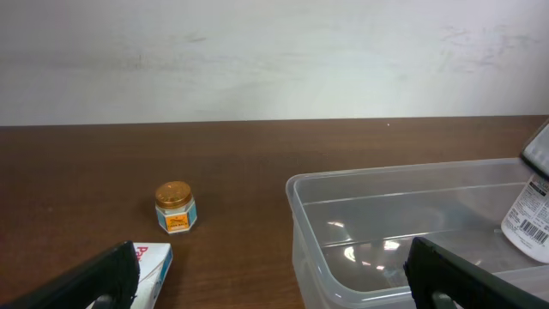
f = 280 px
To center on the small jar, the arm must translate left.
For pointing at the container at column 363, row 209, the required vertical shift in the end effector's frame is down.
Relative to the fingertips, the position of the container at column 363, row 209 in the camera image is higher.
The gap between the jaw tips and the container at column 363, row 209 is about 22.3 centimeters.
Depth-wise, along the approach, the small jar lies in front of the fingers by 17.8 centimeters.
